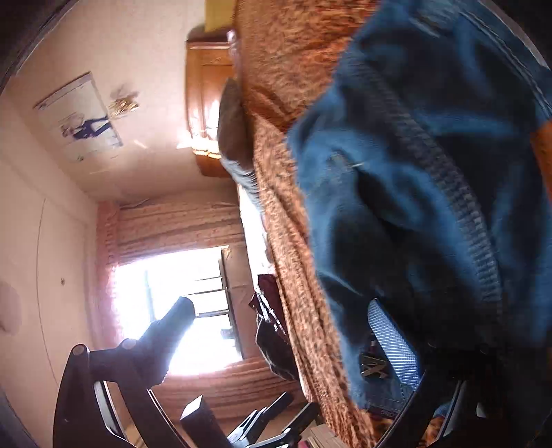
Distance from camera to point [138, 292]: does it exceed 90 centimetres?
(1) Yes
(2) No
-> 1
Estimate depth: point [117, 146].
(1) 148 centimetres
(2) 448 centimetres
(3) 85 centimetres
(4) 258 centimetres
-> 1
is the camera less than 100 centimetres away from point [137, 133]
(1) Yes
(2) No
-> 2
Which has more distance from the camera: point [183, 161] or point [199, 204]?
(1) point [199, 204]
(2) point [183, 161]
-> 1
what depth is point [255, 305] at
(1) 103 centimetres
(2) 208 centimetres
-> 1
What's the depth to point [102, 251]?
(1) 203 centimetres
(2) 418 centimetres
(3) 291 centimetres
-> 1
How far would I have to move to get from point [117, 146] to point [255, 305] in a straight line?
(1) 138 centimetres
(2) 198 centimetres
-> 2
